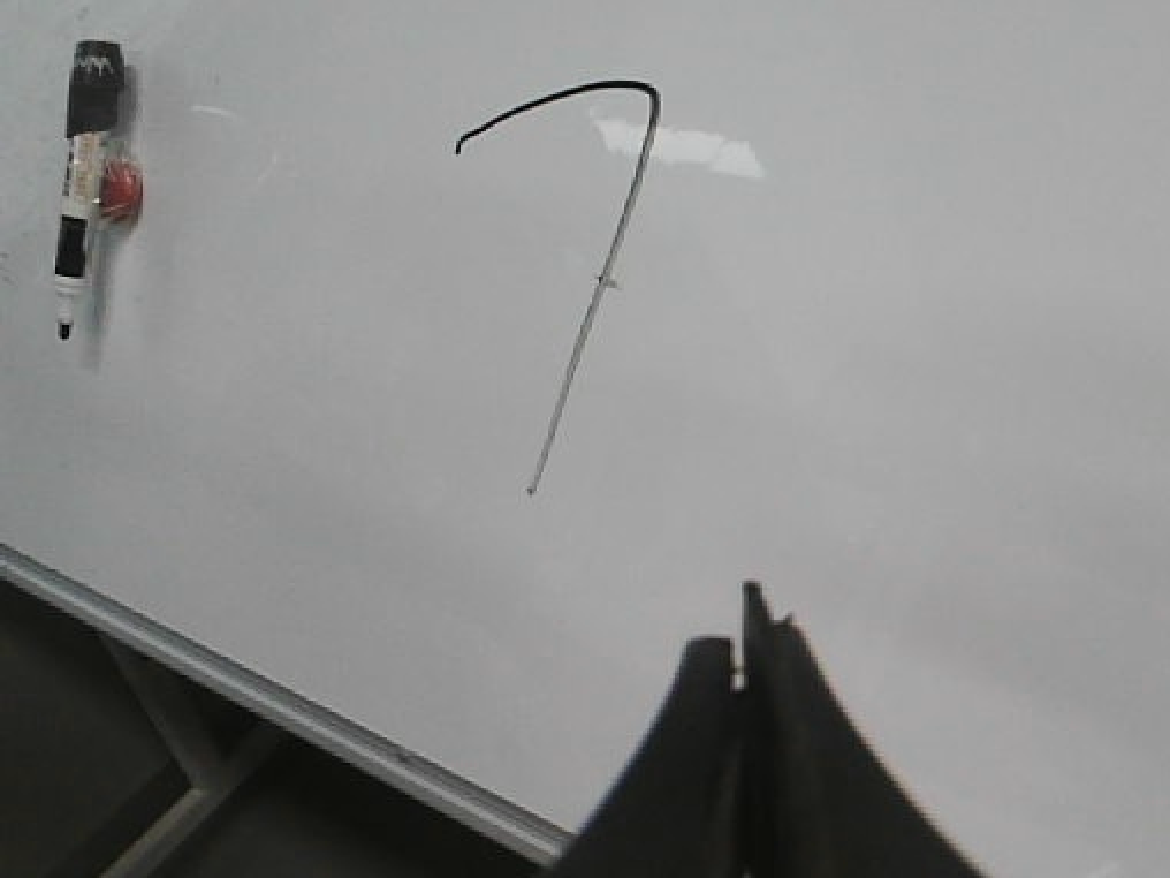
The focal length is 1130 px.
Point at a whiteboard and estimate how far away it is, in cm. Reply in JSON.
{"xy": [1097, 482], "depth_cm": 34.5}
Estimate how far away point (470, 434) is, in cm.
47.0
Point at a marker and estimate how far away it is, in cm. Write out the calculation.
Location: (95, 91)
Edge pixels: (57, 316), (103, 43)
Apparent size = sqrt((103 - 57)^2 + (316 - 43)^2) = 277 px
Real size: about 13.4 cm
Distance from the camera = focal length * real size / apparent size = 1130 * 13.4 / 277 = 54.7 cm
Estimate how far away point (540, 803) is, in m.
0.447
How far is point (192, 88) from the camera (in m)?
0.520
